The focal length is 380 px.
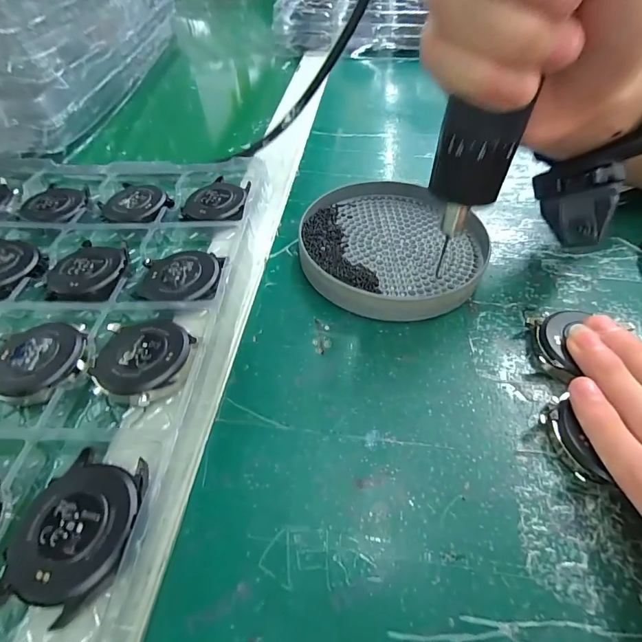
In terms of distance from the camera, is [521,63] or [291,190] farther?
[291,190]

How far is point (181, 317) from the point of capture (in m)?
0.207

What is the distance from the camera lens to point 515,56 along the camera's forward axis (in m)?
0.133

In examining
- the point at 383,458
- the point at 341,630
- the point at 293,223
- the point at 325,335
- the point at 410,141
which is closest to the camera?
the point at 341,630

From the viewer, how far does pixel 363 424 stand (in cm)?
17.4

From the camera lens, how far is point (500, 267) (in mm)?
241

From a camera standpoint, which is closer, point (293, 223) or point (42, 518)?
point (42, 518)

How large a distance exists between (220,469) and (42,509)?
0.063 metres

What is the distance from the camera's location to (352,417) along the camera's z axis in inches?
6.93

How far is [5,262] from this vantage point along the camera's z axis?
233mm

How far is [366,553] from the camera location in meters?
0.141

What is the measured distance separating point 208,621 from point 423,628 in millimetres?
72

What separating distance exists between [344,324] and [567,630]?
14.8 centimetres

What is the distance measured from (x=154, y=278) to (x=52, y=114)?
0.704 ft

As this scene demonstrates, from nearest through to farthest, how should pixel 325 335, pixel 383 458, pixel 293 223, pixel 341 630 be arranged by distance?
pixel 341 630, pixel 383 458, pixel 325 335, pixel 293 223

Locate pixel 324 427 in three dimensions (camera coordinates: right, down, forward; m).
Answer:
(0.002, 0.048, 0.172)

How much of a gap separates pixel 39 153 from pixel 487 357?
1.251 feet

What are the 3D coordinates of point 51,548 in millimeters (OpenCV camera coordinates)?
(-92, 77, 130)

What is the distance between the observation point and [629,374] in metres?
0.163

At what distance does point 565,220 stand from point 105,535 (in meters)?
0.247

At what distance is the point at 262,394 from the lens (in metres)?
0.184

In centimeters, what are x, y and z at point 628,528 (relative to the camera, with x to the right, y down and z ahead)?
(11.8, 8.0, 14.6)
